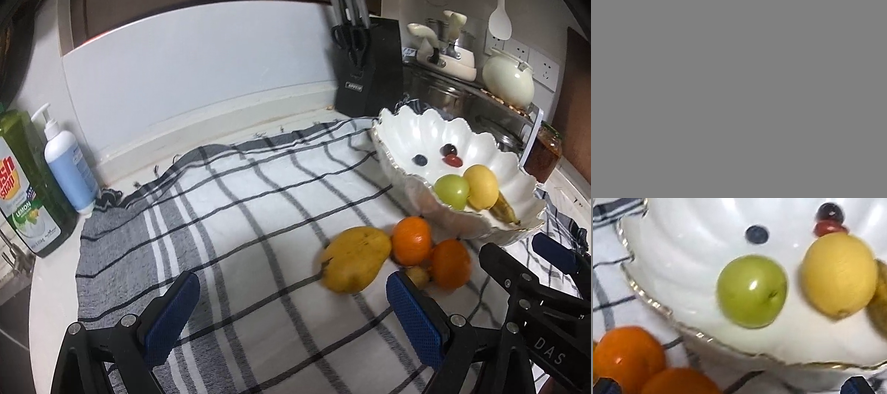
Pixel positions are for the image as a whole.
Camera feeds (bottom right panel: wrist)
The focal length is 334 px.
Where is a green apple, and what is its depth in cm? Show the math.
Pixel: (752, 290)
Edges: (752, 254), (752, 328)
Size in pixels = 328 - 254 = 74 px
True size ≈ 4.9 cm
Depth = focal length * true size / size in pixels = 334 * 4.9 / 74 = 22.1 cm
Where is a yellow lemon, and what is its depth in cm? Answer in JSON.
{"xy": [839, 275], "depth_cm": 21.1}
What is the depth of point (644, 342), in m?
0.189
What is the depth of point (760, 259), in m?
0.218
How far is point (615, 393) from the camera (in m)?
0.106
